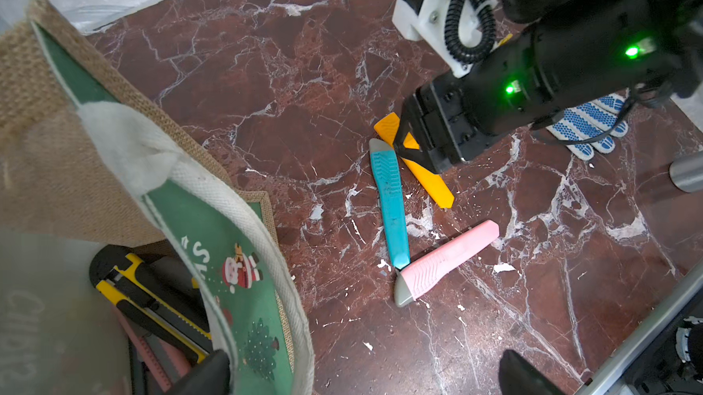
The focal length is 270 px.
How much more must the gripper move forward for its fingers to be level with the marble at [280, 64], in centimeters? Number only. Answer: 35.9
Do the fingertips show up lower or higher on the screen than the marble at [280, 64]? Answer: lower
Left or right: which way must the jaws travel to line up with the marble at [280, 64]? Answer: left
